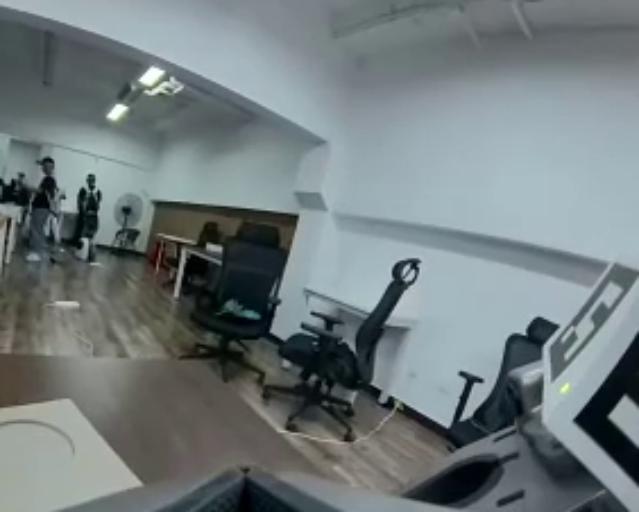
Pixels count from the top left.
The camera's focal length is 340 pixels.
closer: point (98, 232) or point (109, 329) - point (109, 329)
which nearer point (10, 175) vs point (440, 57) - point (440, 57)
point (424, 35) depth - 2.78 m
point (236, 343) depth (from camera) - 2.81 m
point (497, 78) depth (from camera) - 2.41 m
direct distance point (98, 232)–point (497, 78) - 5.40 m
